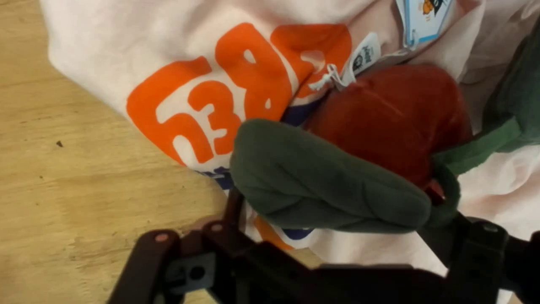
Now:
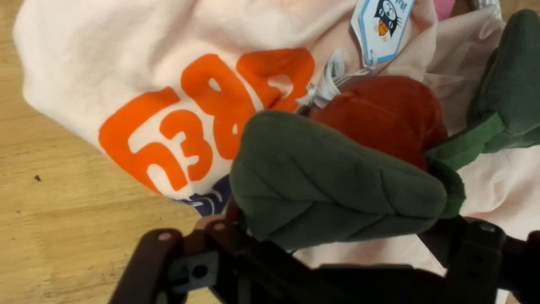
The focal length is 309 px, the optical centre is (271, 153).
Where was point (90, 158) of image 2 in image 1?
[112, 126]
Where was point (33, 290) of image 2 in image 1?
[59, 252]
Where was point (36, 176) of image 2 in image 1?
[58, 142]
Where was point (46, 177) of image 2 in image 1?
[68, 143]
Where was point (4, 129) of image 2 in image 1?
[24, 93]
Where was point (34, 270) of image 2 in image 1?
[59, 234]
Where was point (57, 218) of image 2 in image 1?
[80, 185]
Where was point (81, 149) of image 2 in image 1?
[103, 116]
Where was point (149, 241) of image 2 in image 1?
on the gripper
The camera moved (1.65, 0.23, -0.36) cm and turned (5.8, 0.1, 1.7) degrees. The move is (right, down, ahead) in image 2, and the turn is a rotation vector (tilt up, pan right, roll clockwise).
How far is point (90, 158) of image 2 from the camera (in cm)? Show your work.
Match in image 1: (112, 126)
Lens distortion: small
With the camera's turn undone = (112, 126) rotated by (-5.8, -0.1, -1.7) degrees = (112, 162)
Shift in x = 112 − 90 = 22 px
Pixels from centre = 112 − 271 = -159 px
Depth = (focal length × move right − pixels from centre × move ahead) ÷ shift = (309 × 1.65 − (-159) × (-0.36)) ÷ 22 = (509.85 − 57.24) ÷ 22 = 452.61 ÷ 22 = 20.6 cm
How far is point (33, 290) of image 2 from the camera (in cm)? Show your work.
Match in image 1: (59, 252)
Lens distortion: small
With the camera's turn undone = (59, 252) rotated by (-5.8, -0.1, -1.7) degrees = (53, 295)
Shift in x = 53 − 33 = 20 px
Pixels from centre = 53 − 271 = -218 px
Depth = (focal length × move right − pixels from centre × move ahead) ÷ shift = (309 × 1.65 − (-218) × (-0.36)) ÷ 20 = (509.85 − 78.48) ÷ 20 = 431.37 ÷ 20 = 21.6 cm
